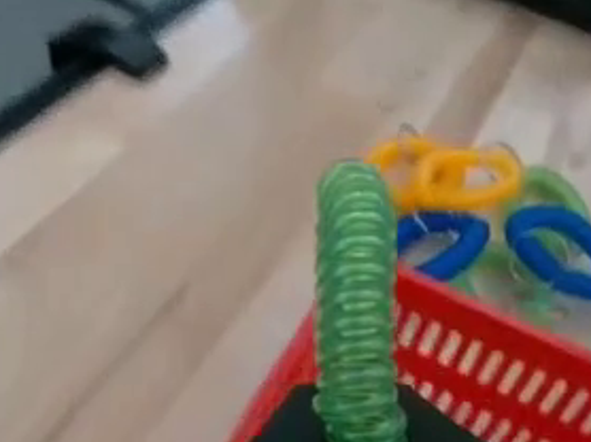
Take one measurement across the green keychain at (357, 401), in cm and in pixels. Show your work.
Actual size ≈ 1.0 cm
Endpoints: (313, 404), (398, 399)
Size in the image = √((398 − 313)² + (404 − 399)²) = 85 px
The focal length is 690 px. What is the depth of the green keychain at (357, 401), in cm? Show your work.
Depth = focal length × actual size / size in the image = 690 × 1.0 / 85 = 8.1 cm
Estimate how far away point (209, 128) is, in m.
0.331
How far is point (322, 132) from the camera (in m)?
0.344
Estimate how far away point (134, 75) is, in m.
0.347
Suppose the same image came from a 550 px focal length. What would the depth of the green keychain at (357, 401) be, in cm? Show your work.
Depth = focal length × actual size / size in the image = 550 × 1.0 / 85 = 6.5 cm
